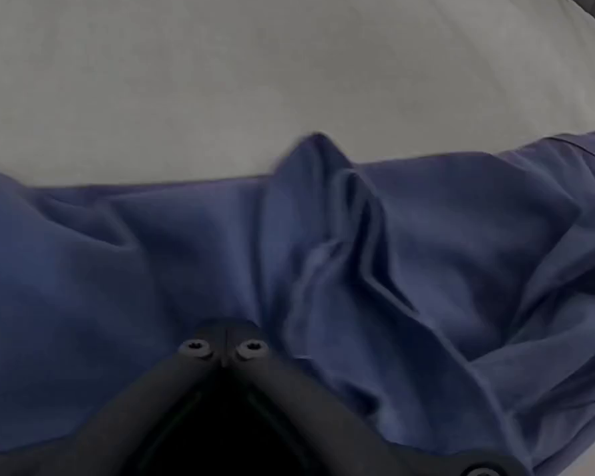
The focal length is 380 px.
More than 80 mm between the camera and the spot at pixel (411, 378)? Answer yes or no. Yes
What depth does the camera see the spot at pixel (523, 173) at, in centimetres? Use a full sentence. The z-distance from the camera to the spot at pixel (523, 173) is 17.8 cm.
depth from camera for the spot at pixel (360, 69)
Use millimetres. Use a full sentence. The z-distance from the camera to the spot at pixel (360, 69) is 243 mm.
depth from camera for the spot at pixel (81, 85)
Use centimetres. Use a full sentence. The spot at pixel (81, 85) appears at a camera distance of 16.6 cm.
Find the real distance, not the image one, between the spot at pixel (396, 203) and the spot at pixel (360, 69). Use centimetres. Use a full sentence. As the crow flies, the spot at pixel (396, 203) to the spot at pixel (360, 69) is 12.6 cm.
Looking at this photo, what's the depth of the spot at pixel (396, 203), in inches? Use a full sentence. Relative to the camera, the spot at pixel (396, 203) sits at a depth of 6.5 in.
